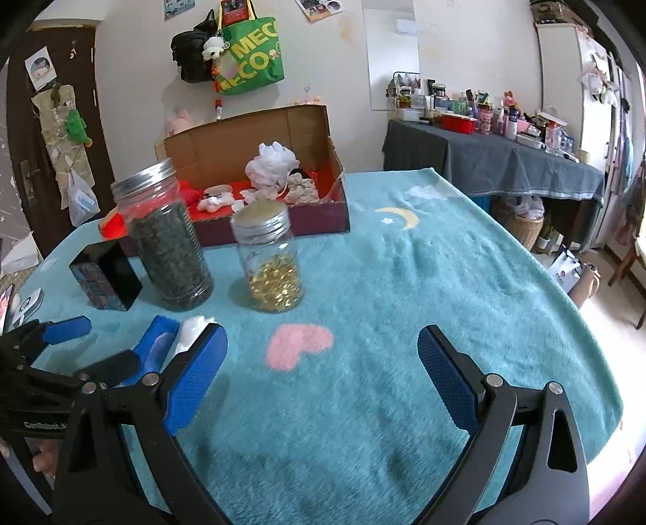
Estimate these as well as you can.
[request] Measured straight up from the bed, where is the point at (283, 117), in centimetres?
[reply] 13 cm
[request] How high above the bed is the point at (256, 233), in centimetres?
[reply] 7 cm
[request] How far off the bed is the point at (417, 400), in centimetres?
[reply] 0 cm
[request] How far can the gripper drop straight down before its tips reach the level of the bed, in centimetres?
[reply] 4 cm
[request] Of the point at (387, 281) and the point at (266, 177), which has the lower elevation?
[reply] the point at (387, 281)
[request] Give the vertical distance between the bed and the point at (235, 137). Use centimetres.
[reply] 10 cm
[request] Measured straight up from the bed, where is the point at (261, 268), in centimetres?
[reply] 4 cm
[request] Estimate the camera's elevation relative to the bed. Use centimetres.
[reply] 14 cm
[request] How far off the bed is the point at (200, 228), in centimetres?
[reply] 3 cm
